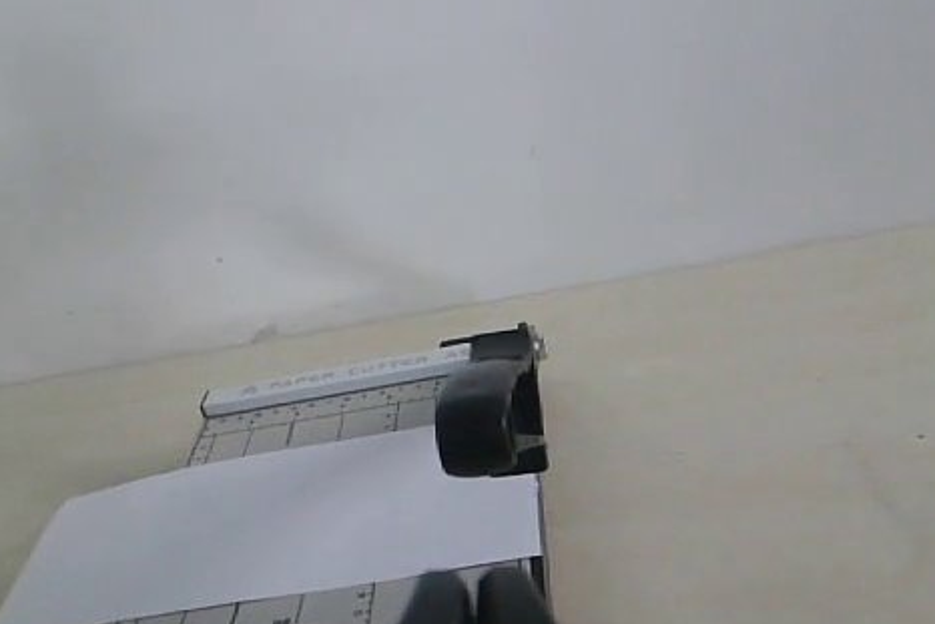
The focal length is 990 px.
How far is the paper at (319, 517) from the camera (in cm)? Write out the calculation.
Actual size ≈ 24.9 cm
Opposite edges: (24, 568), (536, 481)
Apparent size = √((536 − 24)² + (568 − 481)²) = 519 px
Depth = focal length × actual size ÷ apparent size = 990 × 24.9 ÷ 519 = 47.5 cm
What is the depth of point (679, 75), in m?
0.60
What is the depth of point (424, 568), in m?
0.41
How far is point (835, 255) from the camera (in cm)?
64.1
